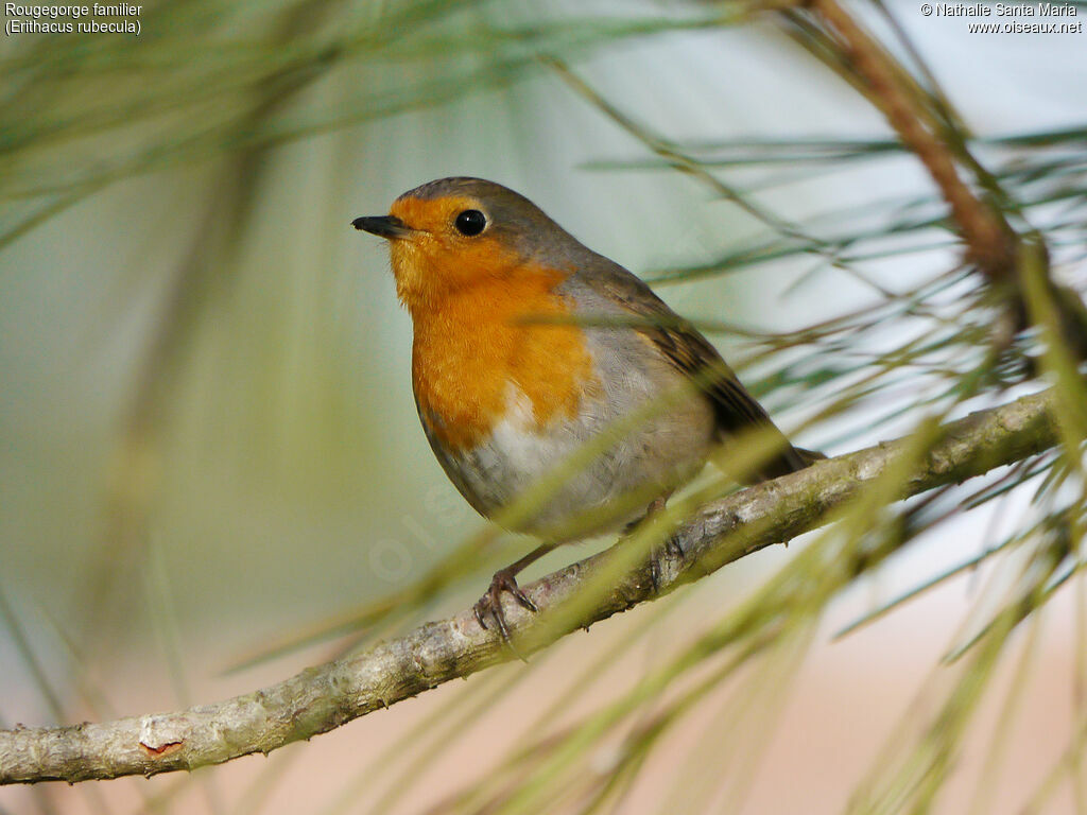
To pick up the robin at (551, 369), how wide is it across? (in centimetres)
Maybe 5.9 centimetres.
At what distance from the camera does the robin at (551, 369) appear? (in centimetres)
Approximately 35.0 centimetres.
